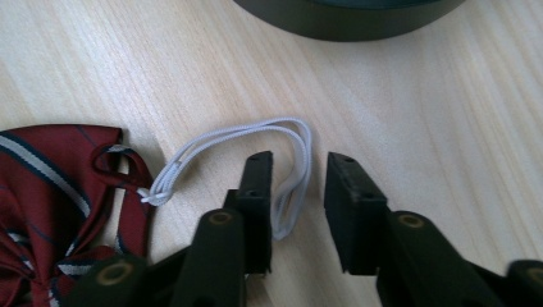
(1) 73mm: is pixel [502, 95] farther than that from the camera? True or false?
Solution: True
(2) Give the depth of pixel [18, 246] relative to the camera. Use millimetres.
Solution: 105mm
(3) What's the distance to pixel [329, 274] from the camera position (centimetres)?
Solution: 12.0cm
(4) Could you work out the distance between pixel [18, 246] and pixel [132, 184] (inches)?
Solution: 2.0in
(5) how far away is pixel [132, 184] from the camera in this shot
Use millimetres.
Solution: 101mm
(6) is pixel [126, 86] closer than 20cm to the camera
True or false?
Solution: True
